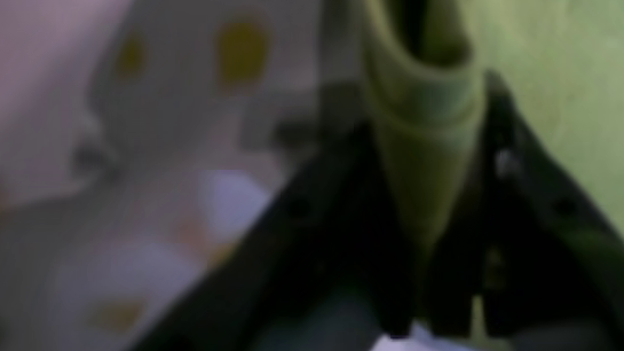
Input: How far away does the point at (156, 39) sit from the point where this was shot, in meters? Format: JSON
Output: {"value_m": 0.125}
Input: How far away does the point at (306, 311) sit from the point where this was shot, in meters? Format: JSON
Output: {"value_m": 0.080}
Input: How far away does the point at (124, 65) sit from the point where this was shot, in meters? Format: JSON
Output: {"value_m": 0.125}
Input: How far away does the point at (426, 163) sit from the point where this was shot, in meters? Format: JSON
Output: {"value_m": 0.097}
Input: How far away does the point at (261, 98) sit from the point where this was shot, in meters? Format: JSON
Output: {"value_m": 0.130}
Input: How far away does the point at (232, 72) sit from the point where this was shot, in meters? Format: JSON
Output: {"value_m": 0.128}
